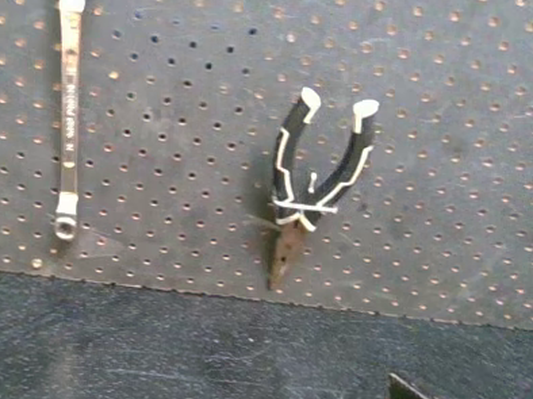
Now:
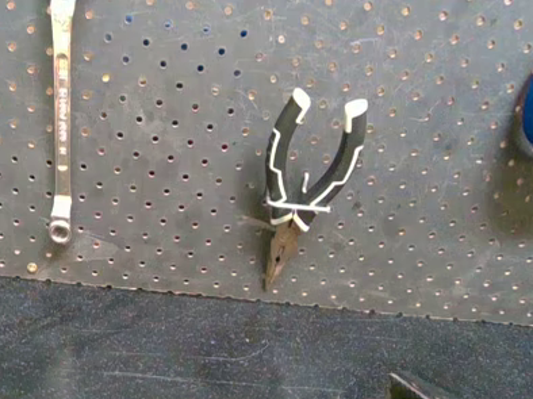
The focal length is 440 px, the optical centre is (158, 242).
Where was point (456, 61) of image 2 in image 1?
[467, 62]
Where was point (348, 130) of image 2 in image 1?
[357, 131]
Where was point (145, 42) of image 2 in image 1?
[153, 39]
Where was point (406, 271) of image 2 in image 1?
[411, 273]
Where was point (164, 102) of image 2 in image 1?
[172, 99]
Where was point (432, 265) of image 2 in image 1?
[437, 268]
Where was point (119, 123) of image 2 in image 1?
[127, 120]
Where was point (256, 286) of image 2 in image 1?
[260, 285]
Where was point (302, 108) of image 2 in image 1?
[310, 108]
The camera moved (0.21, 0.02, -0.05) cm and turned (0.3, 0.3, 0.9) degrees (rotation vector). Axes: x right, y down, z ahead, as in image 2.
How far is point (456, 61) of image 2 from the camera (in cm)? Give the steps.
In image 1: (467, 62)
Lens distortion: small
With the camera's turn undone = (467, 62) rotated by (-0.3, -0.3, -0.9) degrees = (460, 61)
Disparity in x = 460 - 456 = 4 px, too small to triangulate
Depth by eye ≈ 29.9 cm
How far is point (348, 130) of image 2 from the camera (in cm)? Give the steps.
In image 1: (357, 131)
Lens distortion: small
With the camera's turn undone = (357, 131) rotated by (-0.3, -0.3, -0.9) degrees = (352, 131)
Disparity in x = 352 - 348 = 4 px, too small to triangulate
Depth by eye ≈ 27.1 cm
